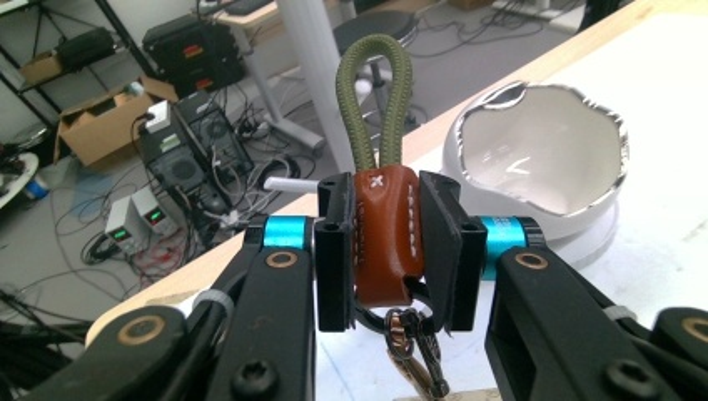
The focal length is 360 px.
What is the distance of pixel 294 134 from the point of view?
5.607ft

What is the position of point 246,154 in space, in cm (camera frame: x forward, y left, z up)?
(167.2, 49.8, 21.2)

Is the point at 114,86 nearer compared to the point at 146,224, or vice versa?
the point at 146,224

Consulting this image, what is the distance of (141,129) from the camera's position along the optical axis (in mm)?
1502

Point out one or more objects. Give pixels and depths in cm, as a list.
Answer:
- brown leather keychain [384,233]: 9.7 cm

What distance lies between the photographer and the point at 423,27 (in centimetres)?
242.8

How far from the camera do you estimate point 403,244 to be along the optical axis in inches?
3.80

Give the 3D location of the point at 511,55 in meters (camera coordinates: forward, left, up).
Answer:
(1.872, -0.818, 0.751)

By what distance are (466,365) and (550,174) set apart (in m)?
0.179

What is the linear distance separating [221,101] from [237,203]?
1.139 m

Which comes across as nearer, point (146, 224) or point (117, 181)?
point (146, 224)

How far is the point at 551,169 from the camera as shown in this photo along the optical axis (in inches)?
12.60

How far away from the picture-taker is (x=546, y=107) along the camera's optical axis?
31.1cm

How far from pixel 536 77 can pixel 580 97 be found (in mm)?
268

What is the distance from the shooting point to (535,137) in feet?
1.079

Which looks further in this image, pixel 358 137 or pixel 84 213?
pixel 84 213

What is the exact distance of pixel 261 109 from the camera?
6.578 ft

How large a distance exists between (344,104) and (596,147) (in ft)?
0.838
